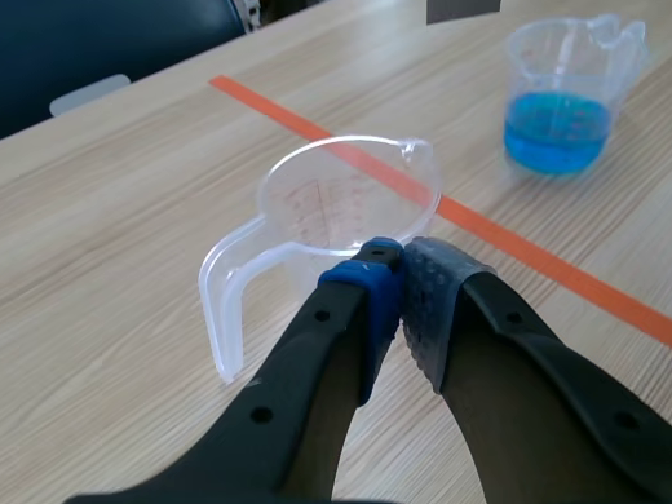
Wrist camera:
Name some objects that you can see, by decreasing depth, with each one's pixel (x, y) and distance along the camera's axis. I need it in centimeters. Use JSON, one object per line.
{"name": "clear plastic measuring cup", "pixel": [570, 79], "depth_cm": 33.6}
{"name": "clear plastic measuring cup", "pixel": [319, 204], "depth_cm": 29.2}

